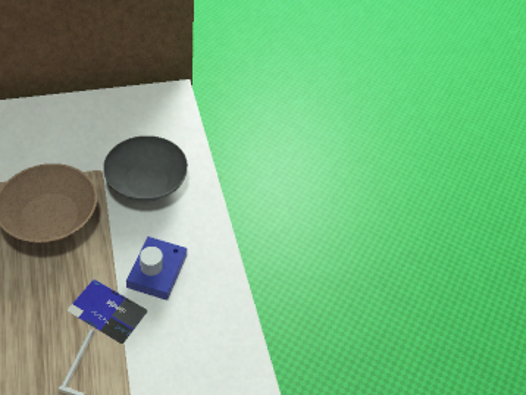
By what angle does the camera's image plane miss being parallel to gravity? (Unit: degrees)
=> 51 degrees
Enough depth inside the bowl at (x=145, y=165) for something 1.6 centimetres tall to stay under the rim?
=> Yes
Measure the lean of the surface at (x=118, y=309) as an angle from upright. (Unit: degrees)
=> 90 degrees
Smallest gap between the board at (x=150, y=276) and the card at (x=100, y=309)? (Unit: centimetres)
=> 1.2 centimetres
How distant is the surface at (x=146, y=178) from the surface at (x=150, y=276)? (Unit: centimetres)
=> 17.9 centimetres
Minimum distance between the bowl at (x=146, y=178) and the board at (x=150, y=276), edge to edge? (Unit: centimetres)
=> 5.4 centimetres
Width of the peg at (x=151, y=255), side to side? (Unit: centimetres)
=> 2.8 centimetres
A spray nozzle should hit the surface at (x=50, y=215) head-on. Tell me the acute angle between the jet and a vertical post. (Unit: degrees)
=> 0 degrees
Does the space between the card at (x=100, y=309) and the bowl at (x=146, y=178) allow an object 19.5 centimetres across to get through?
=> No
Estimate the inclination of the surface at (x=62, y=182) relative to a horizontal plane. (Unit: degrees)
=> 47 degrees
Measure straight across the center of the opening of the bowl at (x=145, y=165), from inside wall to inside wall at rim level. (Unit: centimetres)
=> 11.8 centimetres
